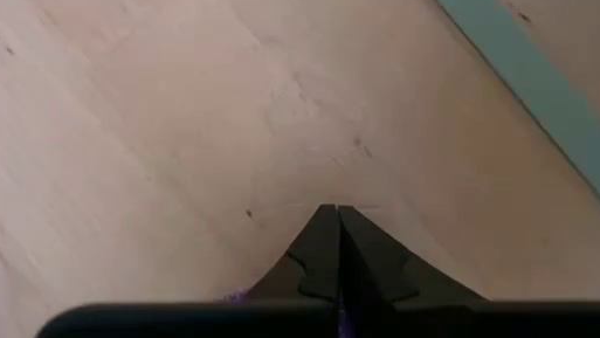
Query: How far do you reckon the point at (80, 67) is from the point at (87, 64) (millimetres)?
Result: 2 mm
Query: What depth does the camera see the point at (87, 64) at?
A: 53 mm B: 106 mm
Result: B
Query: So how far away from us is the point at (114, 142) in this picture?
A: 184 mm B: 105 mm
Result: B
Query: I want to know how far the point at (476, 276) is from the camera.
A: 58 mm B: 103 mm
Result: B
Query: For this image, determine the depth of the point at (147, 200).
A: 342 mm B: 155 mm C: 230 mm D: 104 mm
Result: D
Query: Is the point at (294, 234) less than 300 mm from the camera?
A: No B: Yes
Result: B
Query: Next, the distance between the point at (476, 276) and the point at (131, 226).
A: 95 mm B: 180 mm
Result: A
